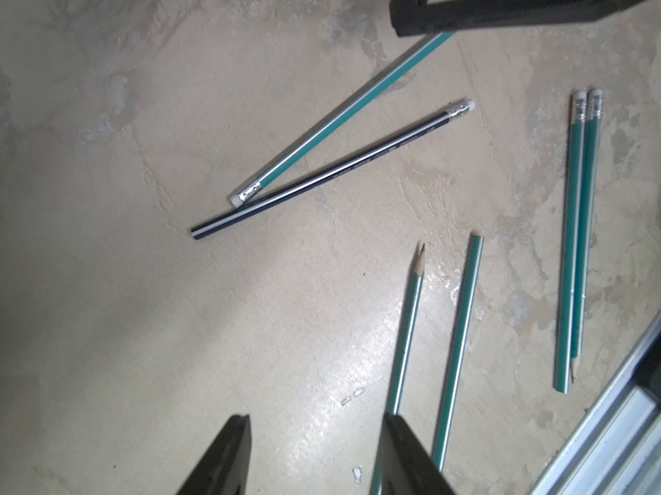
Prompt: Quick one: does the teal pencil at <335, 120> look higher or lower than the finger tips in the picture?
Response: higher

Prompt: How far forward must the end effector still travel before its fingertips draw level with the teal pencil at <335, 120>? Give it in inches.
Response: 5.4 inches

